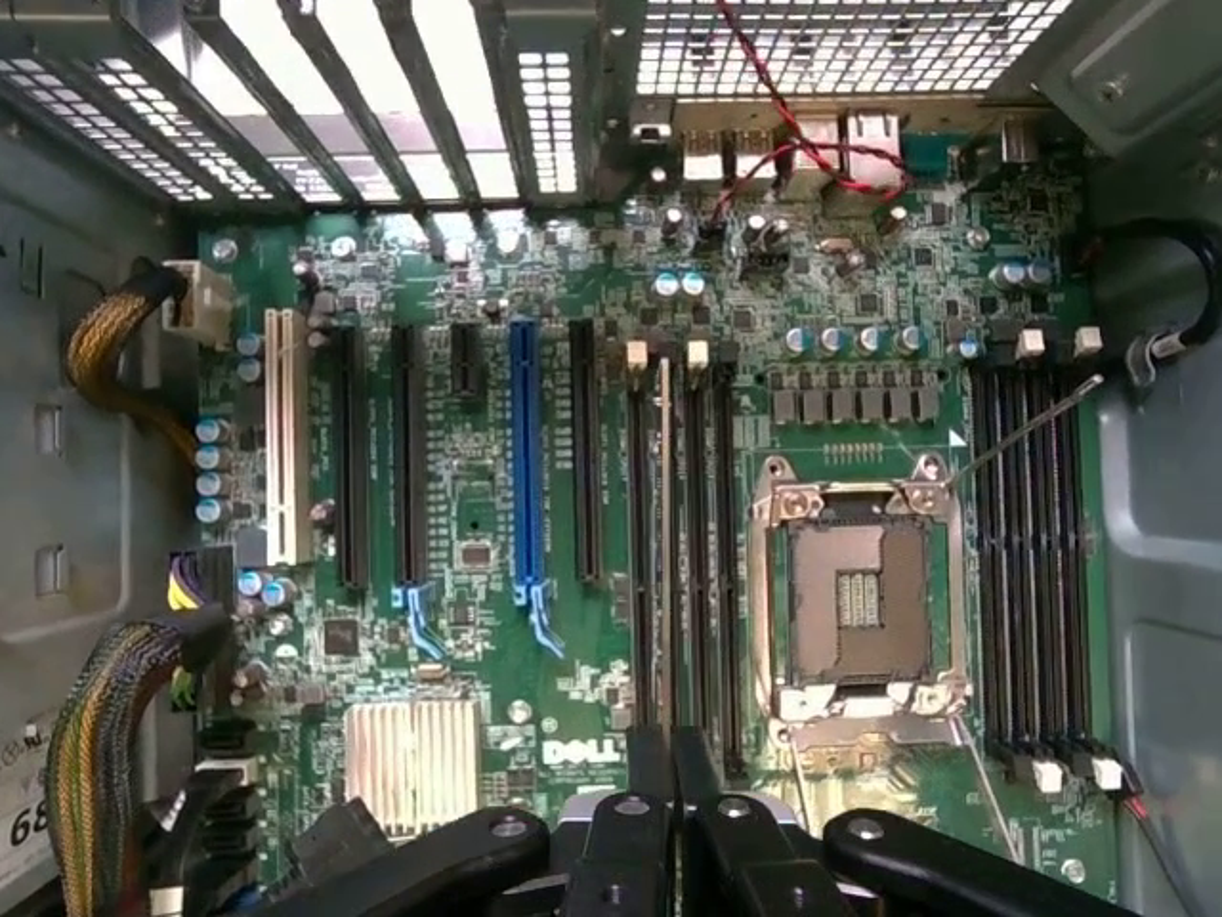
### How far into the scene is the empty processor socket, counting from the camera? [cm] Round it. Answer in JSON.
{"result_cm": 27}

### How broad is the empty processor socket? [cm] Round it. Answer in JSON.
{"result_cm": 8}

